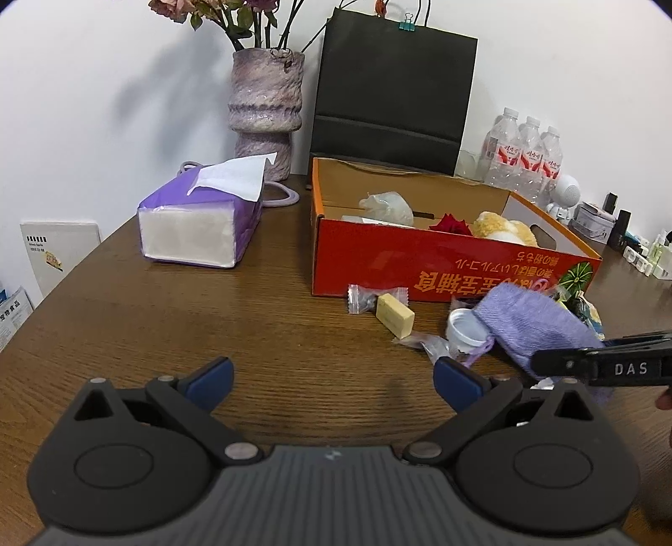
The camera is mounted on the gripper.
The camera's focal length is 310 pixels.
estimated depth of point (371, 319): 25.0 cm
camera range to point (282, 534): 3.7 cm
point (421, 104) or point (500, 415) nearer camera: point (500, 415)
point (371, 319)–point (500, 415) distance: 17.9 cm
point (277, 426) distance from point (282, 534): 13.2 cm
